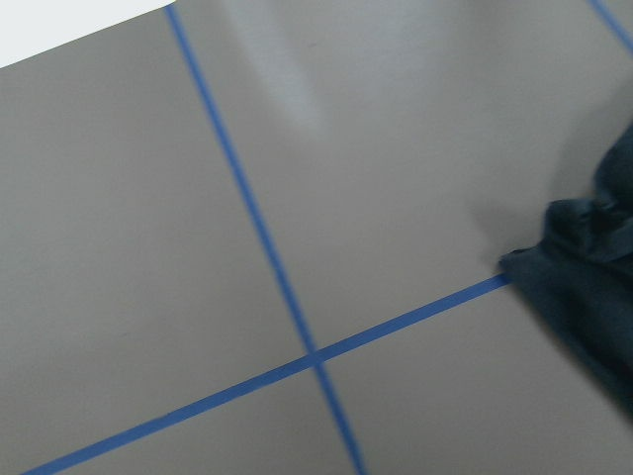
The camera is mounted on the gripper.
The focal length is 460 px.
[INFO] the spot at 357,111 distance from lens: 439 mm
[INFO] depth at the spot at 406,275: 390 mm
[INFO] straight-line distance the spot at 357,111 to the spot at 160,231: 215 mm
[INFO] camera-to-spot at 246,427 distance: 366 mm
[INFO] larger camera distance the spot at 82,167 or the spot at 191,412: the spot at 82,167
